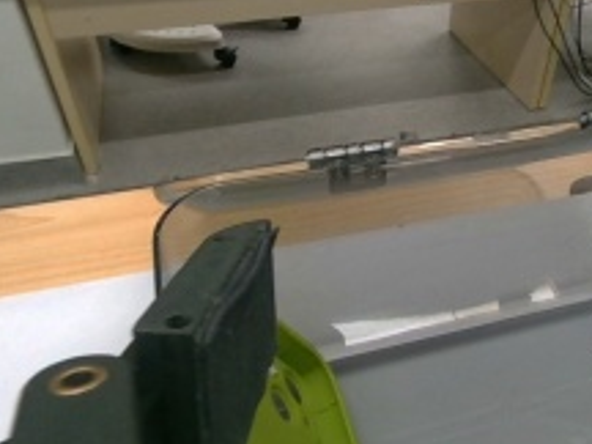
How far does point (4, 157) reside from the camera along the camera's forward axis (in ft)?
4.545

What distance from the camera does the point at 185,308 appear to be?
0.076 metres

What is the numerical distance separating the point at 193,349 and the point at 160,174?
1.432 metres

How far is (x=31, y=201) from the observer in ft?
4.517

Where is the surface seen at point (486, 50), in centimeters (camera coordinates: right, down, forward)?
(60.3, -54.1, 181.2)

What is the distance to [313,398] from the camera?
0.754 ft

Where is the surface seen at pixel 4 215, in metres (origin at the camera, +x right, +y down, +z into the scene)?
(-0.169, -0.004, 0.375)

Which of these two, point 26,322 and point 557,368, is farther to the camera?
point 26,322

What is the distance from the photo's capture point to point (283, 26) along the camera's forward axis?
2096 mm

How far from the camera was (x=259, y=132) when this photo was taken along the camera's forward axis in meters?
1.582

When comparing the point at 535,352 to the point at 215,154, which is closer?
the point at 535,352

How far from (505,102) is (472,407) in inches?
62.07

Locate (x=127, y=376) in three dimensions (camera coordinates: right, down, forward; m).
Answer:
(-0.018, 0.017, 0.068)

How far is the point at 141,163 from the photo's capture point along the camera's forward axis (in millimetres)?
1500

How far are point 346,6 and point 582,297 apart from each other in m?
1.200

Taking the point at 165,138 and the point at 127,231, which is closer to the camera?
the point at 127,231

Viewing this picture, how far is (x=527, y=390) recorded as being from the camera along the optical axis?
0.232 meters

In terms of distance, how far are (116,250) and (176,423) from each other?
0.281 metres

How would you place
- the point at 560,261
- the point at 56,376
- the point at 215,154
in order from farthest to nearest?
1. the point at 215,154
2. the point at 560,261
3. the point at 56,376

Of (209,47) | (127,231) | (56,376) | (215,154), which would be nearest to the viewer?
(56,376)

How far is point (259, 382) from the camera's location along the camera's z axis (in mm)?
92

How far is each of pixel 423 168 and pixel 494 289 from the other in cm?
10.4

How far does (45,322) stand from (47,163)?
1231mm
